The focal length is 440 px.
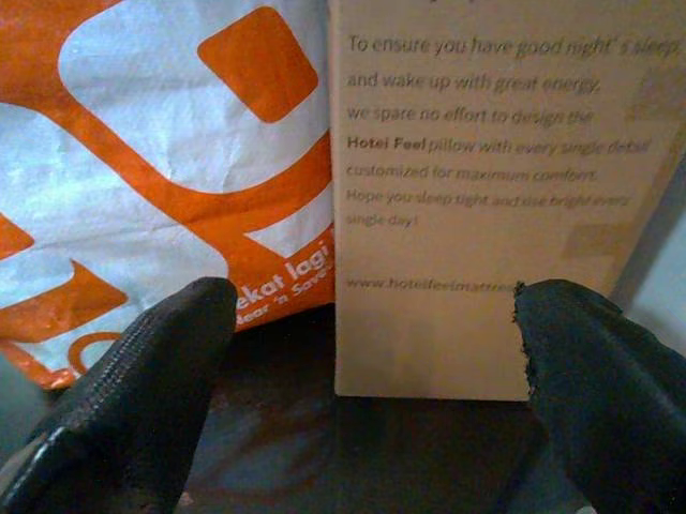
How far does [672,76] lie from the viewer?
6.86 inches

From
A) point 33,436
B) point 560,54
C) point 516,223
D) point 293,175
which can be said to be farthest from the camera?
point 293,175

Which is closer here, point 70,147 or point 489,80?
point 489,80

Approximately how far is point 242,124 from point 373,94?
0.324ft

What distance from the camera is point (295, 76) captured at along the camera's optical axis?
10.11 inches

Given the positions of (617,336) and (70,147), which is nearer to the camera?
(617,336)

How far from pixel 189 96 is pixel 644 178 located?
23.5 centimetres

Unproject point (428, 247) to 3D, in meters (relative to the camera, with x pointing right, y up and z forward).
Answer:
(0.047, 0.002, 0.233)

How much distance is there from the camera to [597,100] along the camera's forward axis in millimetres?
181

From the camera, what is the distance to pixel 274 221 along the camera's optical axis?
0.30 meters

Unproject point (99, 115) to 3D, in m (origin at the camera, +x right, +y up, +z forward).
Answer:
(-0.129, 0.073, 0.229)

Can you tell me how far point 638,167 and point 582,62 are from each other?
0.06 m

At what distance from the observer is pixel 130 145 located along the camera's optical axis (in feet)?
0.79

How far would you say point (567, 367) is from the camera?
79 mm

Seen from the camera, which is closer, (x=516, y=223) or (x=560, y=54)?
(x=560, y=54)

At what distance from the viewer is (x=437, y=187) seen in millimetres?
210

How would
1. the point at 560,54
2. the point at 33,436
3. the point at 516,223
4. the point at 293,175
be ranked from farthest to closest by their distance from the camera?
1. the point at 293,175
2. the point at 516,223
3. the point at 560,54
4. the point at 33,436

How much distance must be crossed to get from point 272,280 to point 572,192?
210 millimetres

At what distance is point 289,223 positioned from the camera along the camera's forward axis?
30.6cm

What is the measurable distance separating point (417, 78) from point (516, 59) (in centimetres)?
4.0

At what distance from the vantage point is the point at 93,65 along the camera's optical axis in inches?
8.45

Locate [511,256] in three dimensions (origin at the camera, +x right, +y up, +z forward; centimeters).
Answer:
(9.3, -0.3, 23.3)

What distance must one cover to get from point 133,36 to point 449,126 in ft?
0.52
